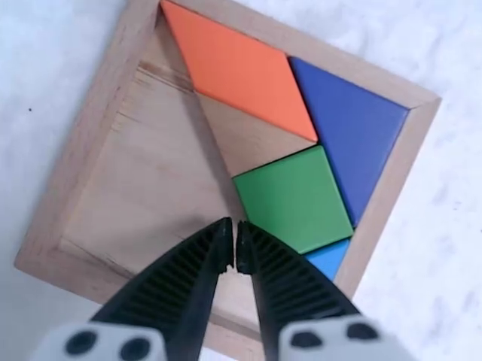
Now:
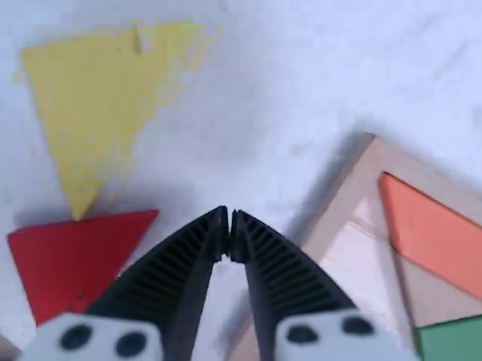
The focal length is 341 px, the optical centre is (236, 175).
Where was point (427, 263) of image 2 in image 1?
[230, 101]
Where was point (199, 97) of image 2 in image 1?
out of view
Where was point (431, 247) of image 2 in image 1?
[229, 81]
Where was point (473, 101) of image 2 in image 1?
out of view
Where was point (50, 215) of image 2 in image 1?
out of view
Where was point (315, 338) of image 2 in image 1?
on the gripper
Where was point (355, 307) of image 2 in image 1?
on the gripper
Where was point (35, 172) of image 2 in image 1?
out of view
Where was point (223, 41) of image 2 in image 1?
out of view
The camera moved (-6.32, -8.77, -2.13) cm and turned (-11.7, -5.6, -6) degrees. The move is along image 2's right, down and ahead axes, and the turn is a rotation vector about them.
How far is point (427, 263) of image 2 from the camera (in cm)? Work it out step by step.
Same point in image 1: (230, 101)
Lens distortion: small
Without the rotation = (230, 101) rotated by (11.7, 5.6, 6) degrees = (276, 25)
Parallax in y = 25 − 263 = -238 px
Pixels from centre = 25 − 175 = -150 px
Depth = (focal length × move down − pixels from centre × move ahead) / parallax = (341 × (-8.77) − (-150) × (-2.13)) / (-238) = (-2990.57 − 319.5) / (-238) = -3310.07 / (-238) = 13.9 cm
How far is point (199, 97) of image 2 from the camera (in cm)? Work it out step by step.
Same point in image 1: out of view, so can't triangulate
Estimated depth ≈ 14.4 cm
